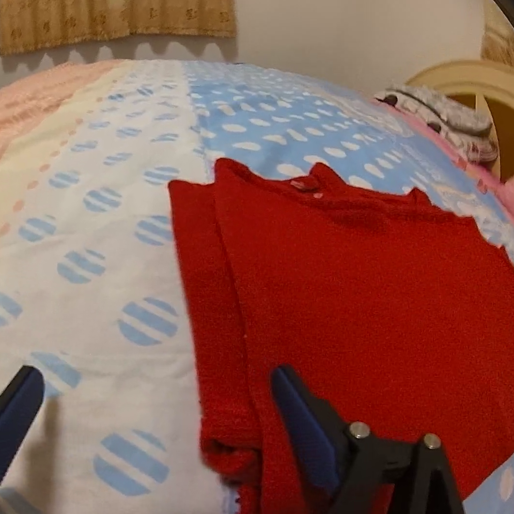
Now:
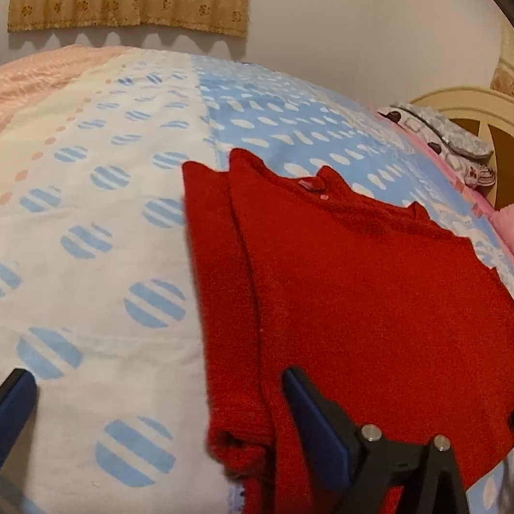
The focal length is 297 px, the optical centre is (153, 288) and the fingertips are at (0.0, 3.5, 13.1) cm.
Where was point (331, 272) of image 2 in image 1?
[323, 276]
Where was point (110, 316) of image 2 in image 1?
[105, 336]
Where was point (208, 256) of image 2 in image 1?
[196, 270]
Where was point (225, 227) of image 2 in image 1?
[211, 240]
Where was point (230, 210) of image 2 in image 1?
[216, 222]
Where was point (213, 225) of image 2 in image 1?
[199, 239]
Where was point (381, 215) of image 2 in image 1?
[377, 206]
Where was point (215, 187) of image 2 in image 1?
[201, 201]
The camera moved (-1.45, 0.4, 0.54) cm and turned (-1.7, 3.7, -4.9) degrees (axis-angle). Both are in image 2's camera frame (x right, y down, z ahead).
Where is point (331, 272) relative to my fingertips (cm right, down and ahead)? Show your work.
Match in image 1: (323, 276)
Lens distortion: too large to triangulate
Depth ≈ 14.3 cm
Right of the camera ≈ 9.9 cm
Down from the camera ≈ -0.9 cm
Offset = (right, down, depth) − fingertips = (9.9, -0.9, 14.3) − (0.0, 3.5, 13.1) = (9.9, -4.4, 1.2) cm
Is that point where the fingertips would close? no
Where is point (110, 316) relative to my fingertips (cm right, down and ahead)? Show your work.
Match in image 1: (105, 336)
Lens distortion: small
With the camera's turn undone = (105, 336) rotated by (1.7, -3.7, 4.9) degrees = (82, 322)
Shift in x = 82 − 110 = -28 px
Pixels from centre = 82 − 153 = -71 px
Depth = (focal length × move right − pixels from centre × move ahead) ÷ shift = (297 × (-1.45) − (-71) × 0.54) ÷ (-28) = (-430.65 − (-38.34)) ÷ (-28) = -392.31 ÷ (-28) = 14.0 cm
Right of the camera = (x − centre x) × depth ÷ focal length = (110 − 153) × 14.0 ÷ 297 = -2.0 cm
Down from the camera = (y − centre y) × depth ÷ focal length = (316 − 288) × 14.0 ÷ 297 = 1.3 cm
Offset = (right, down, depth) − fingertips = (-2.0, 1.3, 14.0) − (0.0, 3.5, 13.1) = (-2.0, -2.2, 0.9) cm
Is that point where the fingertips would close? no
